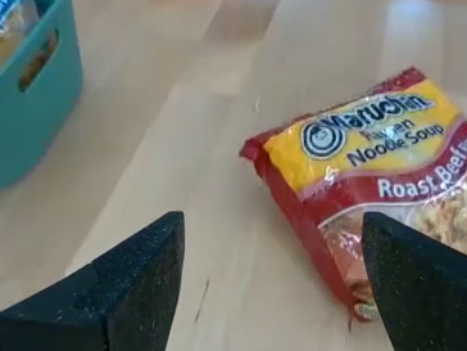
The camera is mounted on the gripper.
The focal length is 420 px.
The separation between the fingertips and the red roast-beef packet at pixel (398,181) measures 12.5 cm.
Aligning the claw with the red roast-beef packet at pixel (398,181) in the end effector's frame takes 7.3 cm to the right and 2.9 cm down.
